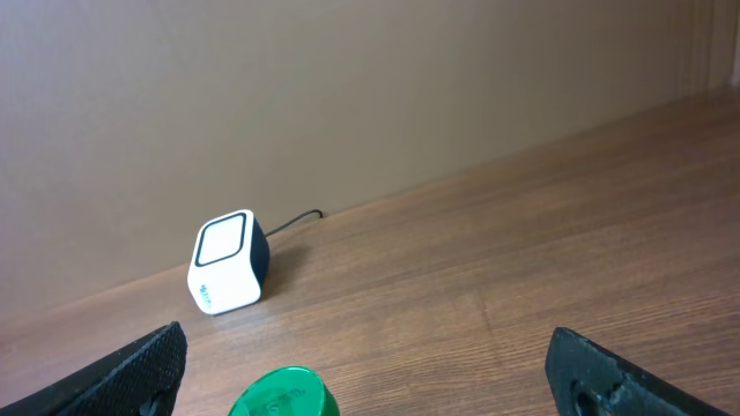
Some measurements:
Right or left: which way to slide the gripper toward the white scanner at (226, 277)? Tell me briefly.
Left, no doubt.

How far should the end effector advance along its axis to be level with the white scanner in centimetres? Tell me briefly.
31 cm along the approach axis.

